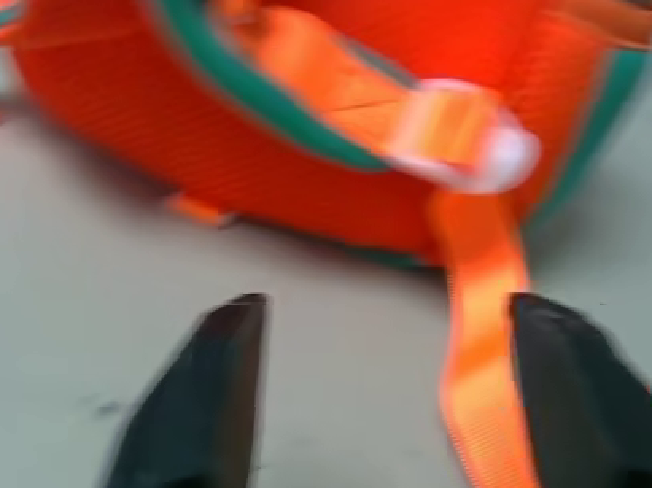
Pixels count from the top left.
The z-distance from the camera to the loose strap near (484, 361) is 19 centimeters.
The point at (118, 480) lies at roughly 7 centimeters from the camera.
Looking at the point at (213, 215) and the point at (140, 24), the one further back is the point at (213, 215).
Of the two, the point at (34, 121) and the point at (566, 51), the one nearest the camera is the point at (566, 51).
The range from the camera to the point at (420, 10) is 20 centimeters.
